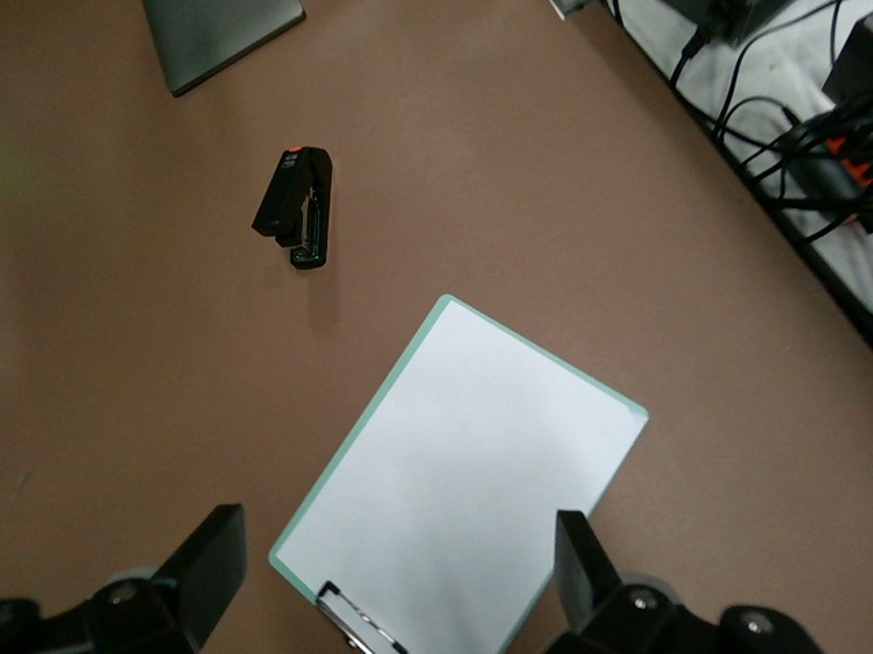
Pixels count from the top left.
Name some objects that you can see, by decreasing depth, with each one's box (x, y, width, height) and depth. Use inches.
1. black stapler: [252, 147, 81, 123]; 20.5 in
2. clipboard with white paper: [269, 296, 379, 358]; 18.3 in

